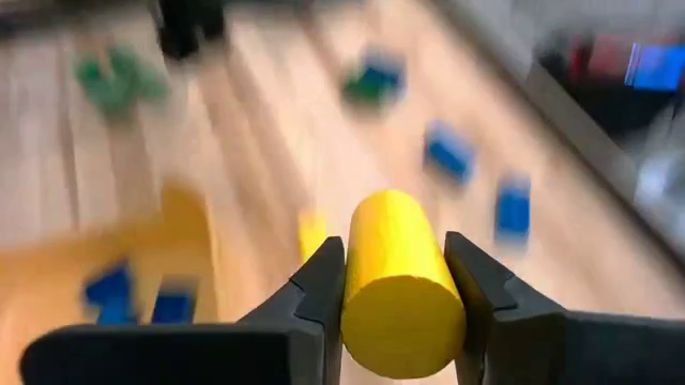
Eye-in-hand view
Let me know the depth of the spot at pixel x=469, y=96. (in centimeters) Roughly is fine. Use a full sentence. From the viewpoint of this photo, the spot at pixel x=469, y=96 is 49 cm away.
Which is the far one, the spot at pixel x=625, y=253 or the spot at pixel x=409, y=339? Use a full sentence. Between the spot at pixel x=625, y=253 and the spot at pixel x=409, y=339, the more distant from the lens is the spot at pixel x=625, y=253.
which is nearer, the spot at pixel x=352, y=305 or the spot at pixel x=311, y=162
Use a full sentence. For the spot at pixel x=352, y=305 versus the spot at pixel x=311, y=162, closer to the camera is the spot at pixel x=352, y=305.
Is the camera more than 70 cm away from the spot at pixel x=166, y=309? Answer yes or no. No
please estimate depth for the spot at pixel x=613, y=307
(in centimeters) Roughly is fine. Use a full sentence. Along the camera's viewing axis, the spot at pixel x=613, y=307 is 36 cm out.
